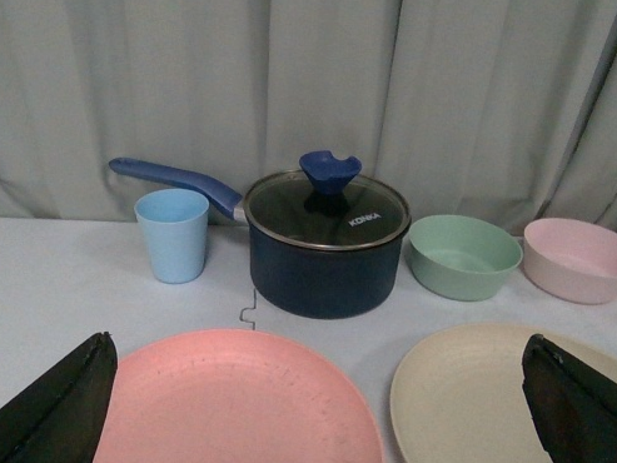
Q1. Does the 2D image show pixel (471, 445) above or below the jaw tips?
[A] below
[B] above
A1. [A] below

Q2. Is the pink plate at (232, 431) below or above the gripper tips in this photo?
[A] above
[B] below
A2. [B] below

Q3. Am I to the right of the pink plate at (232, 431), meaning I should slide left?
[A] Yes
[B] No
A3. [A] Yes

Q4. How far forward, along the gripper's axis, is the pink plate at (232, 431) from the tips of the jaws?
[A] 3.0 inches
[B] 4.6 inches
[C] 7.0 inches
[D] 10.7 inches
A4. [C] 7.0 inches

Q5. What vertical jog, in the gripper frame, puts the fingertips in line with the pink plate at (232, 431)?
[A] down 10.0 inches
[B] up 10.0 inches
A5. [A] down 10.0 inches

